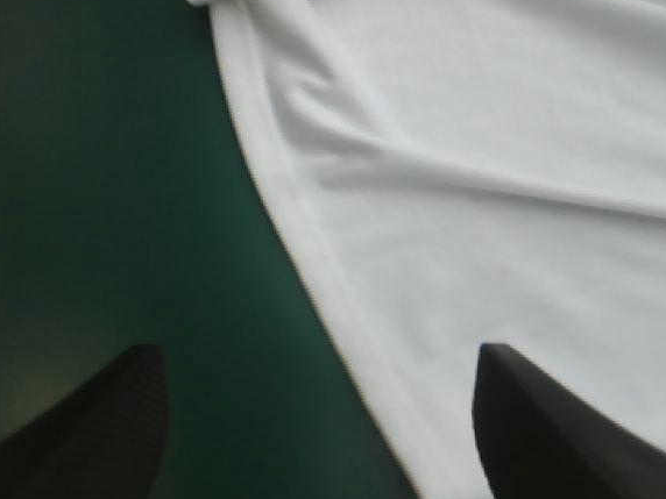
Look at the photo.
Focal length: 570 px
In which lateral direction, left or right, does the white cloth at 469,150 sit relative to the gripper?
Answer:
Right.
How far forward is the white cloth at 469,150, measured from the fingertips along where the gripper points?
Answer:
211 mm.
